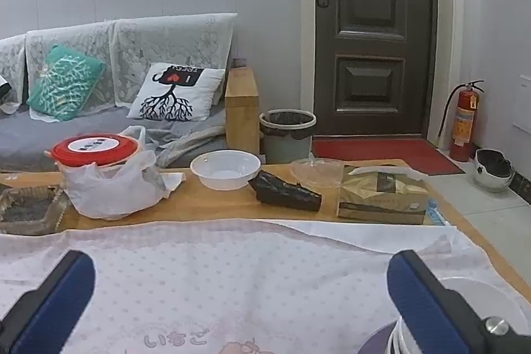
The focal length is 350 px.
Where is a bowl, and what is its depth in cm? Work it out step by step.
Position in the image: (222, 168)
Edge pixels: (191, 170), (259, 170)
Size in the image = 259 - 191 = 68 px
Actual size ≈ 13.9 cm
Depth = focal length * actual size / size in the image = 350 * 13.9 / 68 = 71.5 cm
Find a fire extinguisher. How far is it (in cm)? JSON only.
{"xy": [467, 102], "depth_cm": 172.5}
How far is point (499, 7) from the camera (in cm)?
144.8
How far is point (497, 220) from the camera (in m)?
1.256
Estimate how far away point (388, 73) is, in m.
2.102
